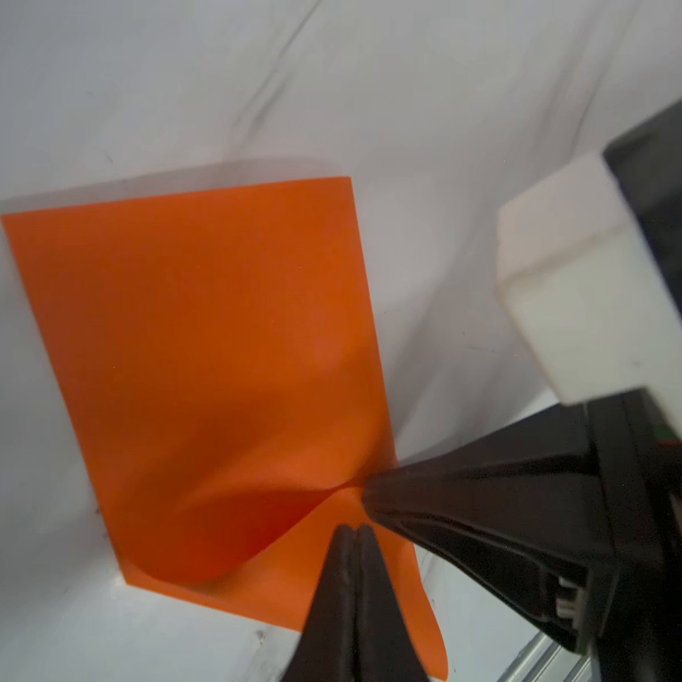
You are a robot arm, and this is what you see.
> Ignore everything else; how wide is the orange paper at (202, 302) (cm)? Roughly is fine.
around 10 cm
